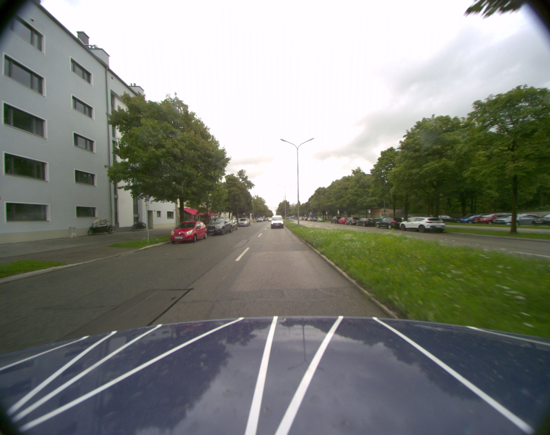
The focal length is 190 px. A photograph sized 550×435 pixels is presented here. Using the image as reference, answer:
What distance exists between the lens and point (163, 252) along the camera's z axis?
10227 mm

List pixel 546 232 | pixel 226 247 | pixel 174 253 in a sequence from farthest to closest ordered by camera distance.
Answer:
pixel 546 232 > pixel 226 247 > pixel 174 253

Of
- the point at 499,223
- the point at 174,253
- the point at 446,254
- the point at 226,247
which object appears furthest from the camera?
the point at 499,223

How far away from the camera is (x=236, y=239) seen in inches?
599

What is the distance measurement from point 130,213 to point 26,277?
17952 millimetres

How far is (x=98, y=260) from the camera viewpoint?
8.42m

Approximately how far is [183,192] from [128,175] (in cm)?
397

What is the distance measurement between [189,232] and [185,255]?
433cm

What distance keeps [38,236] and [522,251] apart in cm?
2786

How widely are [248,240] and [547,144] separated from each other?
19077 millimetres

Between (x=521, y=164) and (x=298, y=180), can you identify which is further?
(x=298, y=180)

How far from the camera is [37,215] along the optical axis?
503 inches

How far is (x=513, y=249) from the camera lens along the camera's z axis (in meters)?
10.1

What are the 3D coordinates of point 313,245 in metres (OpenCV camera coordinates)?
(1.72, 1.16, 8.81)

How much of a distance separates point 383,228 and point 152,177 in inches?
1004

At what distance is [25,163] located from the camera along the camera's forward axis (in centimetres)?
1340

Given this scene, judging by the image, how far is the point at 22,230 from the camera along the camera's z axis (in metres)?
11.8

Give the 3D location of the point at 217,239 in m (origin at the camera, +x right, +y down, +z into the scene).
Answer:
(-4.88, 1.63, 16.13)

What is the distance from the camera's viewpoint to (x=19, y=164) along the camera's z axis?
1339 centimetres

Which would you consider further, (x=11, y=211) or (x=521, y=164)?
(x=11, y=211)

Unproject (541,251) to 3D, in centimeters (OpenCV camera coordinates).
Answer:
(1302, 157, 948)

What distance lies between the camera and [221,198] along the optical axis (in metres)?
24.0

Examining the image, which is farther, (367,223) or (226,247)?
(367,223)
